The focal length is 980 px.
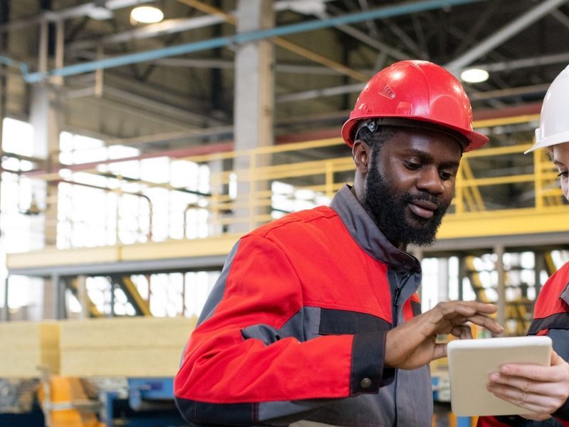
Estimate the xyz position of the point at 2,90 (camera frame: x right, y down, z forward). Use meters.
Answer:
(-6.27, -2.75, 22.57)

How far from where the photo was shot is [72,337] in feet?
31.3

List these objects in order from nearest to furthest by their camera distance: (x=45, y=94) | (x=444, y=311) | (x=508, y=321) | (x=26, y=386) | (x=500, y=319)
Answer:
(x=444, y=311), (x=26, y=386), (x=500, y=319), (x=508, y=321), (x=45, y=94)

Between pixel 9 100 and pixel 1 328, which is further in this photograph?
pixel 9 100

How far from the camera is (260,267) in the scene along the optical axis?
2.30m

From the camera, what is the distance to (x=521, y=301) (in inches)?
583

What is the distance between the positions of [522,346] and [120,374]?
768 cm

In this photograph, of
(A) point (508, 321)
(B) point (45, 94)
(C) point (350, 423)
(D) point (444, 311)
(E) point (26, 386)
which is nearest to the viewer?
(D) point (444, 311)

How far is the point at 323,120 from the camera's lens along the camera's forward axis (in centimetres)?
2722

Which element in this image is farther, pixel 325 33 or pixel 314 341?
pixel 325 33

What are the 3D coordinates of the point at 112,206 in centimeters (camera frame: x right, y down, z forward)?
(-436, -18, 2562)

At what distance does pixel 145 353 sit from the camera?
9.08m

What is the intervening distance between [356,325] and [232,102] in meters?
26.1

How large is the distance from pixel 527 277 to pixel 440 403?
20.7 metres

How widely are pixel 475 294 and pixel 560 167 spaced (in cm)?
1475

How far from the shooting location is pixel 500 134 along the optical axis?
974 inches

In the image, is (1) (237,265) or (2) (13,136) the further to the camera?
(2) (13,136)

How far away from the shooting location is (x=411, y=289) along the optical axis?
263 cm

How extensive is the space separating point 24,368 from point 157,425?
1.50 m

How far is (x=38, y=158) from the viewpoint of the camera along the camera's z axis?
924 inches

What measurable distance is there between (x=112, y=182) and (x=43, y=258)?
923 cm

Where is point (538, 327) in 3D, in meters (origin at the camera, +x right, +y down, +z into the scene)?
(0.67, 0.30, 2.57)

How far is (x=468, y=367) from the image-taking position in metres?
1.93
